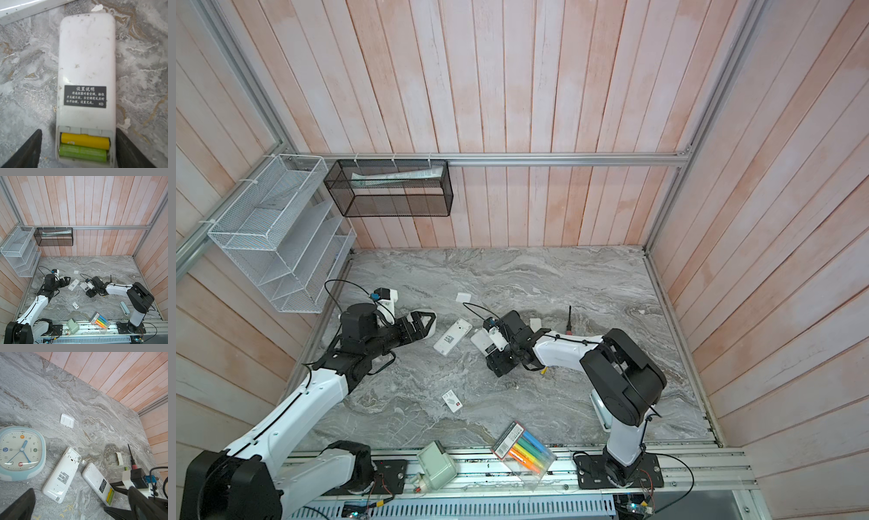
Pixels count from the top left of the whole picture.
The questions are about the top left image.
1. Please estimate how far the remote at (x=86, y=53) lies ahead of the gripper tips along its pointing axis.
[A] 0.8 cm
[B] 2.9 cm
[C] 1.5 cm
B
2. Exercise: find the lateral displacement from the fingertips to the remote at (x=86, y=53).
right by 1.0 cm
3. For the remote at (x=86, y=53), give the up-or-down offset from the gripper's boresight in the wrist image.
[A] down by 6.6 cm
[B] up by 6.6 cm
B
